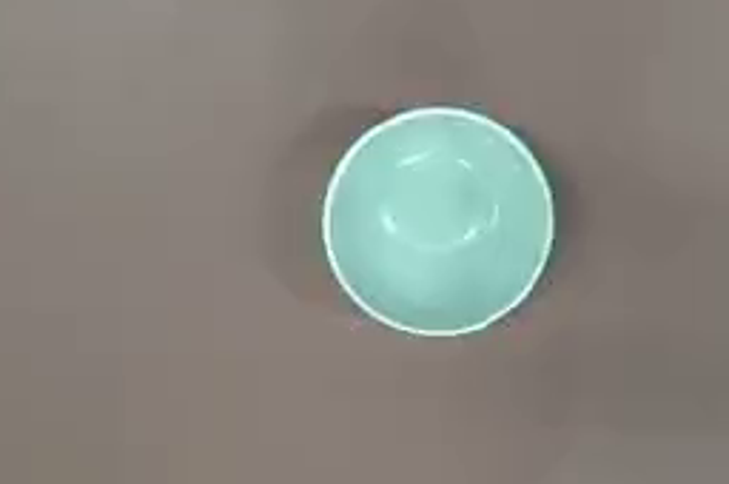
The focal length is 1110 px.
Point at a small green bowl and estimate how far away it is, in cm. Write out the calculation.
Location: (437, 217)
Endpoints: (323, 222), (553, 222)
Apparent size = 553 − 323 = 230 px
Real size ≈ 12.4 cm
Distance = focal length × real size / apparent size = 1110 × 12.4 / 230 = 59.8 cm
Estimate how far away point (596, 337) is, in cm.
64.7
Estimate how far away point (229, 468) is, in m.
0.659
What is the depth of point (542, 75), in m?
0.615
